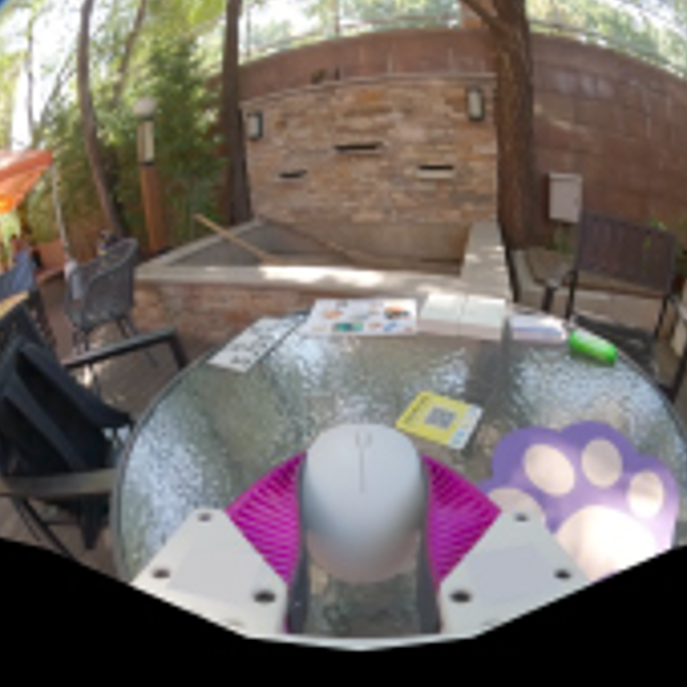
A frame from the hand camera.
Point column 608, row 175 sits 2.38 m from the camera.
Of point column 430, row 236 and point column 191, row 313, the one sitting further away is point column 430, row 236.
The 3D distance between point column 418, row 204 and point column 430, row 236 comes to 0.33 m.
Point column 123, row 127 lies at roughly 2.45 m from the camera.
The distance of point column 608, row 175 from point column 191, row 313 is about 3.83 m.
